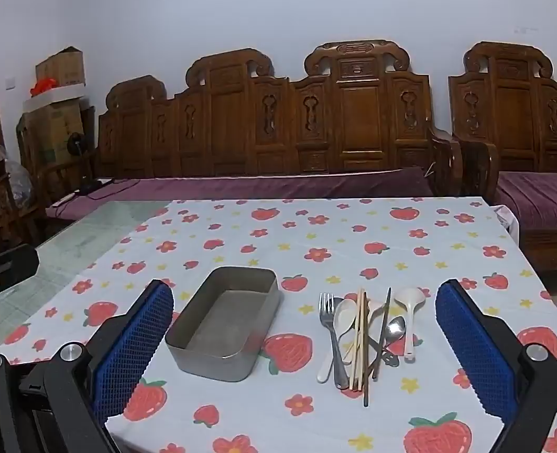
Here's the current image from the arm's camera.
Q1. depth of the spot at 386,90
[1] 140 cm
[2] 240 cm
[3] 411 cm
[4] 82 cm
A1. 1

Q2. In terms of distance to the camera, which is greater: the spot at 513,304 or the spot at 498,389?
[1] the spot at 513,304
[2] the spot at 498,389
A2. 1

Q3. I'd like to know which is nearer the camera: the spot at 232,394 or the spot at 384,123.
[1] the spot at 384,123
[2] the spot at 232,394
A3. 2

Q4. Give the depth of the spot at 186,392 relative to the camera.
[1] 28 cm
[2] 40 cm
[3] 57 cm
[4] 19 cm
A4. 2

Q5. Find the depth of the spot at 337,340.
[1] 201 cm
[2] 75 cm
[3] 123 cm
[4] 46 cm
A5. 4

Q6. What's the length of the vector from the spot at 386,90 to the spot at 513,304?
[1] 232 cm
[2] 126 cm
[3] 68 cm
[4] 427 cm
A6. 2

